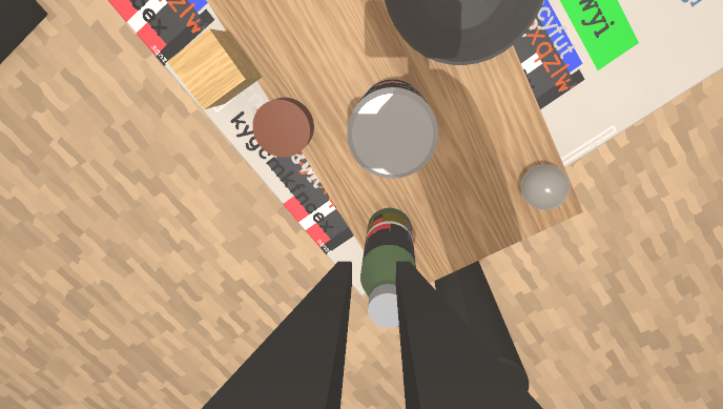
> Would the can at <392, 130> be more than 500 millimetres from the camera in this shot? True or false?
false
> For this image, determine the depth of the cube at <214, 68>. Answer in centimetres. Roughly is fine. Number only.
36
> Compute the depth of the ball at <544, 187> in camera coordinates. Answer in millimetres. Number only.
374
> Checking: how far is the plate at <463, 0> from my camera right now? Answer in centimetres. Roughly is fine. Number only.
36
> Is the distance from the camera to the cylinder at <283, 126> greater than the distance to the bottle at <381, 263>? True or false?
true
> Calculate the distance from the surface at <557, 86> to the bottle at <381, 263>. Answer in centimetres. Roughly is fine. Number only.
24
